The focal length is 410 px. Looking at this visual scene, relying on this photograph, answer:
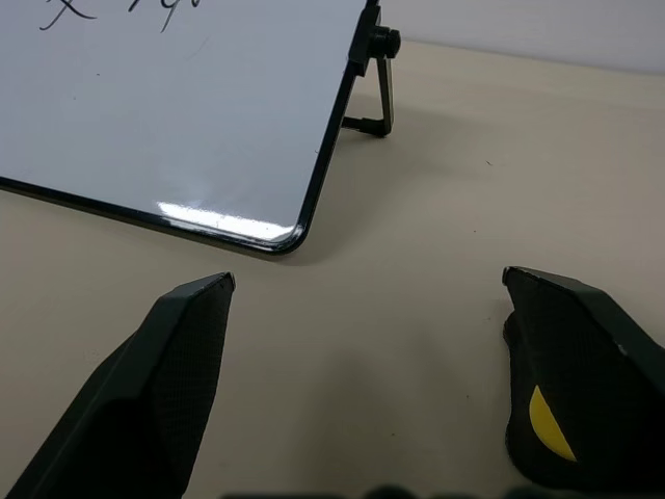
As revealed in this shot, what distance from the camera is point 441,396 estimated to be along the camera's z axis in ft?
0.45

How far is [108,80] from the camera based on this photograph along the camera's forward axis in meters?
0.21

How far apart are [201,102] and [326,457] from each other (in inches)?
6.56

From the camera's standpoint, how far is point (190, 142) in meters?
0.19

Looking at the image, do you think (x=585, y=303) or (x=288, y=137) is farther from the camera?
(x=288, y=137)

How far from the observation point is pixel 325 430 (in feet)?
0.40

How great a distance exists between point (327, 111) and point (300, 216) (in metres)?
0.05

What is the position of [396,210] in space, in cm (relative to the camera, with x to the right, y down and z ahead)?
(3.7, -2.0, 21.7)

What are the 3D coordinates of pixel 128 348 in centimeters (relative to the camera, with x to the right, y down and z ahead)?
(-3.2, 1.6, 6.5)

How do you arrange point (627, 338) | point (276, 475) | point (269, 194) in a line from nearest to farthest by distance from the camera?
1. point (627, 338)
2. point (276, 475)
3. point (269, 194)

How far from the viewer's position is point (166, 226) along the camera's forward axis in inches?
7.38

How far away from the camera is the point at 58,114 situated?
209 millimetres

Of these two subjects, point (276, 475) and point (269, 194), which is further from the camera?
point (269, 194)

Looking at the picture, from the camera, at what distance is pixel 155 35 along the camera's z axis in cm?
21.3

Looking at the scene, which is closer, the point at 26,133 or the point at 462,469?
the point at 462,469

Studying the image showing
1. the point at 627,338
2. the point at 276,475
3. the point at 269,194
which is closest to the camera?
the point at 627,338

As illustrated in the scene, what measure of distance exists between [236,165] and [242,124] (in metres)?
0.02

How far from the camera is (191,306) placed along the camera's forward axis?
0.08 metres

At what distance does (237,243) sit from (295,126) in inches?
2.37

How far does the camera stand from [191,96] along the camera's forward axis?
200mm

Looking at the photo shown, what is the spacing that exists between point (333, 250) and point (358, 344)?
0.181ft

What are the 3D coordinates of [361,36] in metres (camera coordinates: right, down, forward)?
(0.016, -0.102, 0.196)

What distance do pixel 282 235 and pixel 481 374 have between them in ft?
0.31
